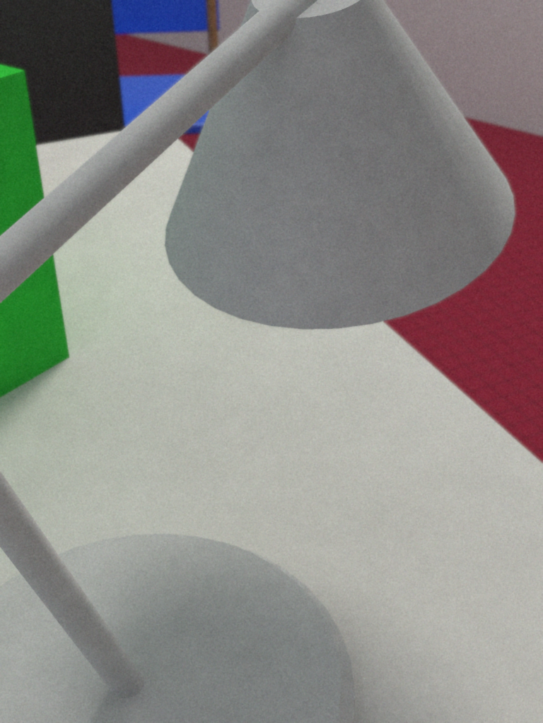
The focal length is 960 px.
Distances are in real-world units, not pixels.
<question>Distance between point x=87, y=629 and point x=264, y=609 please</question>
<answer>0.092 m or so.</answer>
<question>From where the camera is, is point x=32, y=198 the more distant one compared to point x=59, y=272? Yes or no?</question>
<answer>no</answer>
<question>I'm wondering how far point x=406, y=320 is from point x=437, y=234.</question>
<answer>Somewhere around 2.145 m.</answer>
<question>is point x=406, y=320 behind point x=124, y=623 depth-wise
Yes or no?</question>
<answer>yes</answer>
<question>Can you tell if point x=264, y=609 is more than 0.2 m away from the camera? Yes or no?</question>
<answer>yes</answer>
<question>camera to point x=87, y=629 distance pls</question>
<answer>Approximately 0.308 m.</answer>
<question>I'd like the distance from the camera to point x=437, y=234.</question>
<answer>Depth: 0.333 m.</answer>
